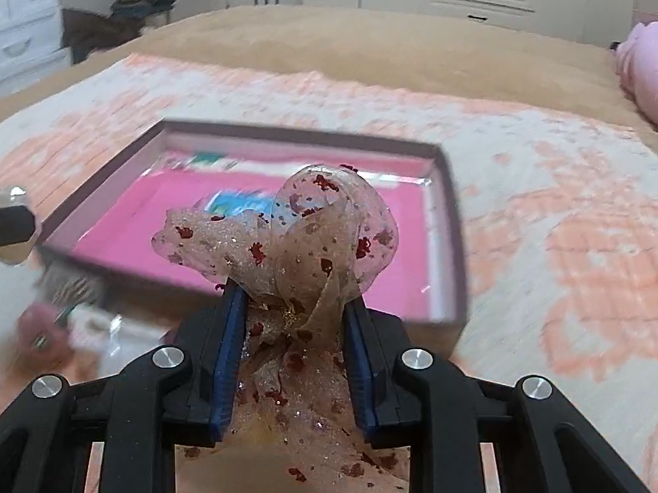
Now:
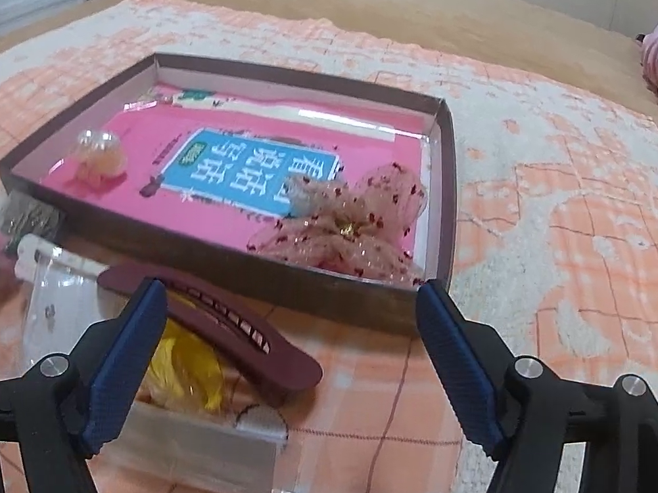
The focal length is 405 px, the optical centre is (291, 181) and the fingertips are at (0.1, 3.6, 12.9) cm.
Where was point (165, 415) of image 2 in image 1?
[244, 452]
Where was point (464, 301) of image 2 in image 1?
[480, 325]
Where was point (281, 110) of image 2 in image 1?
[289, 168]
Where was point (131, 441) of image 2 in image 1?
[212, 481]
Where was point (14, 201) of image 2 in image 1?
[54, 274]
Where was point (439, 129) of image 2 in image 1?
[438, 172]
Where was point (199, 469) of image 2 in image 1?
out of view
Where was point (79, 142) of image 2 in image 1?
[104, 211]
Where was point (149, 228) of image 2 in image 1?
[190, 291]
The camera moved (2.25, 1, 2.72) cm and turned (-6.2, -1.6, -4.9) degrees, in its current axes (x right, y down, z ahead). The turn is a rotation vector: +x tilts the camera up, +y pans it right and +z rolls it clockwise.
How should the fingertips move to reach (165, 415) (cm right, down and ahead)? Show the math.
Match in image 1: (244, 452)
Lens distortion: too large to triangulate
Estimated depth ≈ 12.2 cm
Right of the camera ≈ -4.5 cm
Down from the camera ≈ 8.4 cm
Offset = (right, down, depth) - fingertips = (-4.5, 8.4, 12.2) - (0.1, 3.6, 12.9) = (-4.6, 4.8, -0.7) cm
Between the fingers? no
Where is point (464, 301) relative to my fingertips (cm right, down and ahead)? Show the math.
Match in image 1: (480, 325)
Lens distortion: too large to triangulate
Estimated depth ≈ 21.0 cm
Right of the camera ≈ 9.9 cm
Down from the camera ≈ 6.9 cm
Offset = (right, down, depth) - fingertips = (9.9, 6.9, 21.0) - (0.1, 3.6, 12.9) = (9.8, 3.3, 8.1) cm
Between the fingers? no
